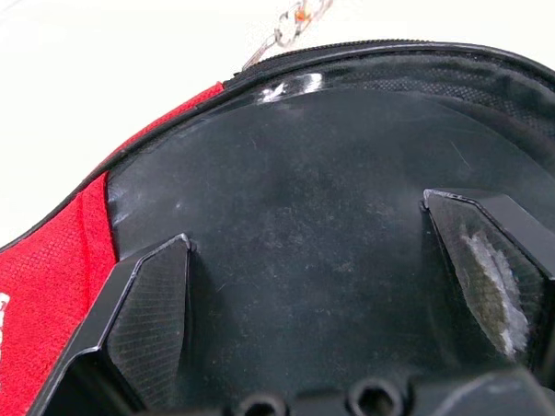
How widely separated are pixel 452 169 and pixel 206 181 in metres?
0.074

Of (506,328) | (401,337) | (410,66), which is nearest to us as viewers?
(506,328)

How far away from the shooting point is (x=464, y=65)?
0.110 meters

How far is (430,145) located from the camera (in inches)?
4.30

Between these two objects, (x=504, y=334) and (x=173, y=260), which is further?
(x=173, y=260)

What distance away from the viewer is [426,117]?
113 mm

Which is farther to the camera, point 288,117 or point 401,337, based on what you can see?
point 288,117

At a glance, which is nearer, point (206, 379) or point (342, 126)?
point (206, 379)

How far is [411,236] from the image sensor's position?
0.100m

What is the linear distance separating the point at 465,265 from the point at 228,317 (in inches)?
2.35

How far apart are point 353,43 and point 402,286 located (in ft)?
0.277

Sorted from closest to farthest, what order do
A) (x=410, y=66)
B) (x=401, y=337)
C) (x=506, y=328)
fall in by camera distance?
(x=506, y=328)
(x=401, y=337)
(x=410, y=66)

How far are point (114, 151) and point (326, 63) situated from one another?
0.084 metres

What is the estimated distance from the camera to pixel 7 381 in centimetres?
9.3

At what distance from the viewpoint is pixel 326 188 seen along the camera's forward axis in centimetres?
10.9

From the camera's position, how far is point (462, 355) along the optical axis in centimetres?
8.5

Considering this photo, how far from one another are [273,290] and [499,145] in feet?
0.254

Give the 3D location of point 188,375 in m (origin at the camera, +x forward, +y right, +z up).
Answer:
(0.092, -0.023, -0.043)

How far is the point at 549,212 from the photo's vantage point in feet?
0.325

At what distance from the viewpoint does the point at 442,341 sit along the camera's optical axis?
87 mm

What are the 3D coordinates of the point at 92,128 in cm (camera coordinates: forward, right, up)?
(14.9, -7.7, 3.3)

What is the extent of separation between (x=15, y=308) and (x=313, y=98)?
11.0cm

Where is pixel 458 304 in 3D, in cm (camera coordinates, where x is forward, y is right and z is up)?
(8.8, 4.4, -2.3)
